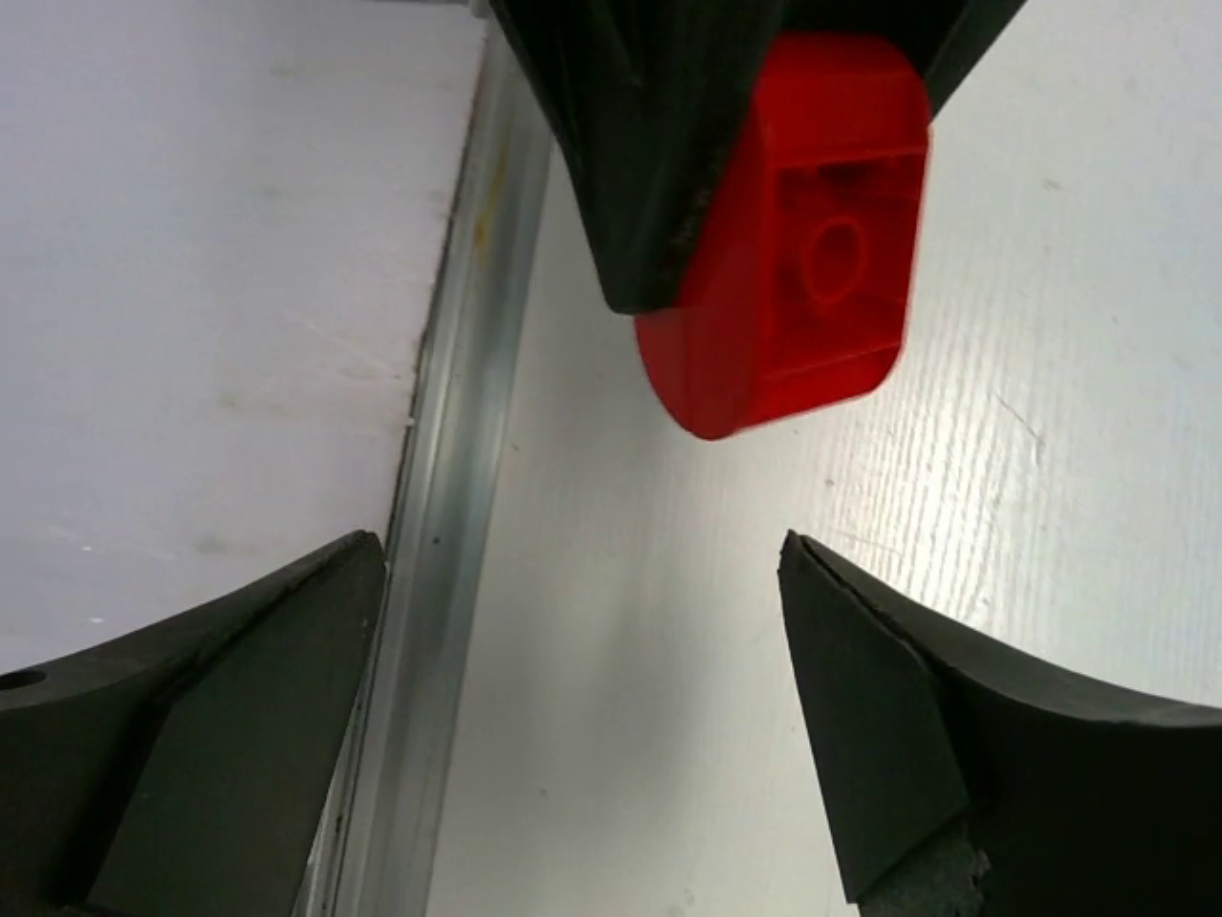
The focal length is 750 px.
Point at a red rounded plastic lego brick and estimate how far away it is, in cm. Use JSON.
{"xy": [783, 325], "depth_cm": 11.5}
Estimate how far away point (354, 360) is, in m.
0.325
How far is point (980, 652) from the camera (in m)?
0.089
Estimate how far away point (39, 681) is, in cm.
7.8
